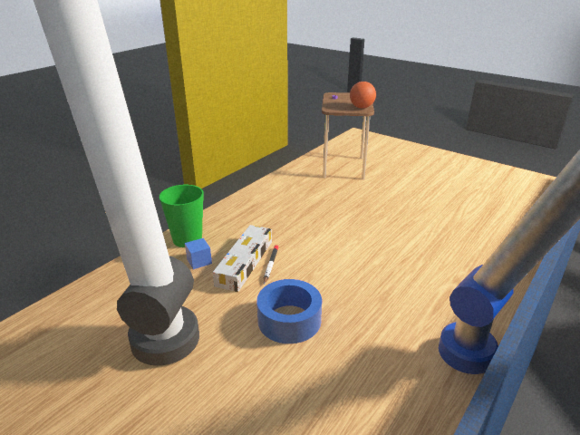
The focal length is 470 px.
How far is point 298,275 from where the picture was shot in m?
0.94

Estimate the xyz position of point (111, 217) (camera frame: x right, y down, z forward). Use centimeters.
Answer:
(-23.9, -0.1, 63.6)

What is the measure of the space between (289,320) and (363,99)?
65.2cm

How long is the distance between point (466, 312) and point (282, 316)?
28.2 centimetres

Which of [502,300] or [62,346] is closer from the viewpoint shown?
[502,300]

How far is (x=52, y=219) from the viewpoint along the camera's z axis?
7.546 ft

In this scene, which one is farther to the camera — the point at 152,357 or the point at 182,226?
the point at 182,226

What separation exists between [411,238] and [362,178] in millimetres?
301

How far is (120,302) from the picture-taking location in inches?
27.42

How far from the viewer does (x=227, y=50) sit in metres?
2.40

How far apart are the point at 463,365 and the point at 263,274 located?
40.4cm

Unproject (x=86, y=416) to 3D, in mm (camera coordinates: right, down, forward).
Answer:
(-287, 280, 667)

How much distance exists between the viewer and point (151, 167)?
2.81 m

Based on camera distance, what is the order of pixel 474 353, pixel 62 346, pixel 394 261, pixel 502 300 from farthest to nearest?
1. pixel 394 261
2. pixel 62 346
3. pixel 474 353
4. pixel 502 300

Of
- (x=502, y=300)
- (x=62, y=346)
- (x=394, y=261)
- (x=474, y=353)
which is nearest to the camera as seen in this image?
(x=502, y=300)

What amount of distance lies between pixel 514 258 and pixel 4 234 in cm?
225.6

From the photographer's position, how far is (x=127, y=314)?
2.320 feet

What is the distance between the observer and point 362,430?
64.8 centimetres

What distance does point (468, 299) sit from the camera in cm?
67.5

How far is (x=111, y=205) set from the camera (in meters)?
0.62

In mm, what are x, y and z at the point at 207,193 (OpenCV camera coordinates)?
(-443, -128, 2528)

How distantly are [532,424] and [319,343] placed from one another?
0.92 m
